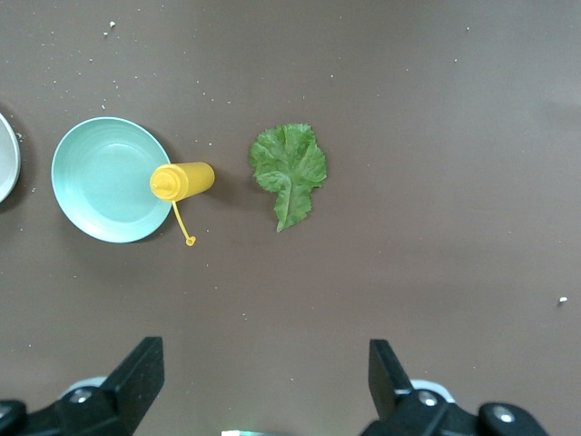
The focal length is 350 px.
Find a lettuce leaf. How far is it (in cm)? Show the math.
Pixel: (287, 159)
Endpoints: (273, 128), (308, 211)
Span in pixels = √((308 - 273)² + (211 - 128)²) = 90 px
Physical span ≈ 14.1 cm
Distance from the camera = focal length × physical span / span in pixels = 350 × 14.1 / 90 = 54.8 cm
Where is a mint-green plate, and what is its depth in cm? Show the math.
Pixel: (105, 161)
Endpoints: (111, 117), (111, 242)
Span in pixels = 242 - 117 = 125 px
Physical span ≈ 19.8 cm
Distance from the camera = focal length × physical span / span in pixels = 350 × 19.8 / 125 = 55.4 cm
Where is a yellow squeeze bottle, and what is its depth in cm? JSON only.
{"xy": [174, 182], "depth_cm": 41.8}
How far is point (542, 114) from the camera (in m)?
0.53
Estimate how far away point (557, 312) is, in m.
0.59
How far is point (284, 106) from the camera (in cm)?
54.3
